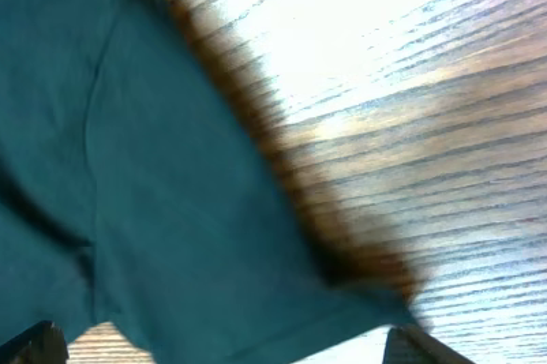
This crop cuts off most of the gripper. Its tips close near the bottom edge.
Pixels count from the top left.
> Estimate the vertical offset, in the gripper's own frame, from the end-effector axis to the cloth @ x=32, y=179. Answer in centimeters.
Down: 2.3 cm.
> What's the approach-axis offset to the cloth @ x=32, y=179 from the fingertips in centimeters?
About 14.0 cm.
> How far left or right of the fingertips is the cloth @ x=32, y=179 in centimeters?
Left: 10.2 cm.
